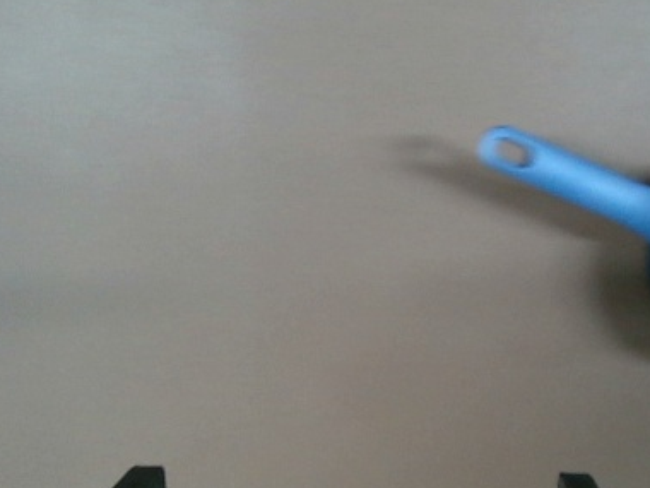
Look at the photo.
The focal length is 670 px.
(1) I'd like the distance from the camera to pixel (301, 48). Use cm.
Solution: 52.0 centimeters.
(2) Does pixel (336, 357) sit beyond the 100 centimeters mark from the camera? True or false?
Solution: False.
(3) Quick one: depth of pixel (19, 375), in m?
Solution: 0.592 meters.
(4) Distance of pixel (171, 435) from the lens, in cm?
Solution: 59.6 centimeters.
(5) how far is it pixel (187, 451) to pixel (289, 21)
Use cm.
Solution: 37.4 centimeters.
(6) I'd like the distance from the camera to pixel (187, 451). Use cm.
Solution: 59.8 centimeters.
